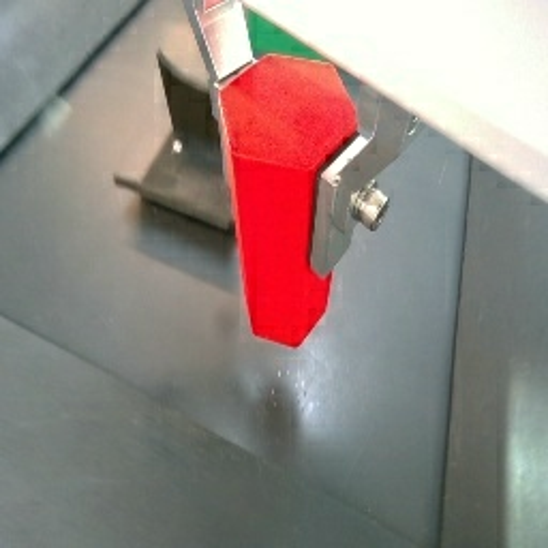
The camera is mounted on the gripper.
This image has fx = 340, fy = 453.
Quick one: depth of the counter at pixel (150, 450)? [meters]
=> 0.216m.
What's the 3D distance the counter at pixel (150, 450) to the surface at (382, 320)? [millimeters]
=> 200mm.
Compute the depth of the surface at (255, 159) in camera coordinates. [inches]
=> 4.3in.
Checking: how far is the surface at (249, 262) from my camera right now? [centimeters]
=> 14.5cm.
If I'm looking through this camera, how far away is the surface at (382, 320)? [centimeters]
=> 29.3cm.
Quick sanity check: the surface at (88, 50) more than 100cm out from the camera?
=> No.
